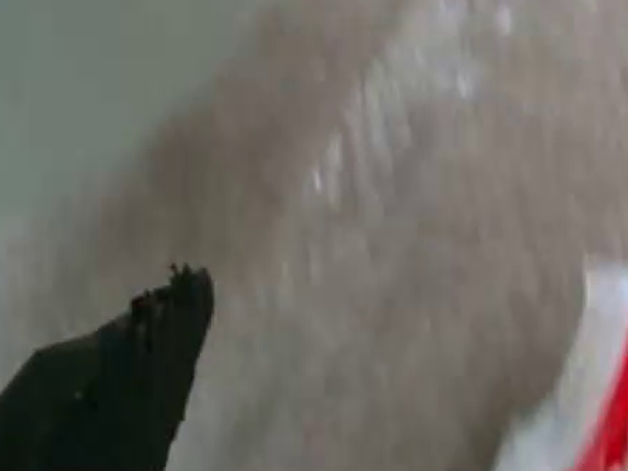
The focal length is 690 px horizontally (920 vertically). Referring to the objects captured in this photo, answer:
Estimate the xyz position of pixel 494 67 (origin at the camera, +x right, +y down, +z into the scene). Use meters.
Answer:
(0.076, -0.053, 0.286)

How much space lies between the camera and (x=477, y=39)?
0.970 ft

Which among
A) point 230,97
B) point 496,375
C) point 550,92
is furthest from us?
point 230,97

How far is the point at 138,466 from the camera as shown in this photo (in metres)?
0.10

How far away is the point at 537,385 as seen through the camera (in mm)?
218

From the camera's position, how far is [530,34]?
288 millimetres

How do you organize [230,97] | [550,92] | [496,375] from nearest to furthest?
[496,375] → [550,92] → [230,97]

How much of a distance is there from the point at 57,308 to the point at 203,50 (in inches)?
4.30

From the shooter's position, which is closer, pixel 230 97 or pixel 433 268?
pixel 433 268

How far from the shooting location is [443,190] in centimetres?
26.4

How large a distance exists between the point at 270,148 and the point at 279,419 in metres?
0.10

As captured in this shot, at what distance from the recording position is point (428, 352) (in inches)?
9.25

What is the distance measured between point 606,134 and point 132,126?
0.20m

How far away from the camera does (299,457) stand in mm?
232

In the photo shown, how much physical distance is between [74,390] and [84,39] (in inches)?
11.71

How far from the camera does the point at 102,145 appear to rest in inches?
12.85

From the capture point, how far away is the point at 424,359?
23.4 cm

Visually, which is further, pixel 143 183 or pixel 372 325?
pixel 143 183

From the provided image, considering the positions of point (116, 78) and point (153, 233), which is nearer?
point (153, 233)

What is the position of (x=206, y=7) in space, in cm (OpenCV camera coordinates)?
(-4.9, -8.1, 35.2)

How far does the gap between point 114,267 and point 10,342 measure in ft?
0.14

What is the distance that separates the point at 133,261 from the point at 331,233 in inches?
3.15

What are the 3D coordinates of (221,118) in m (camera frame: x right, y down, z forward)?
(-0.038, -0.037, 0.314)
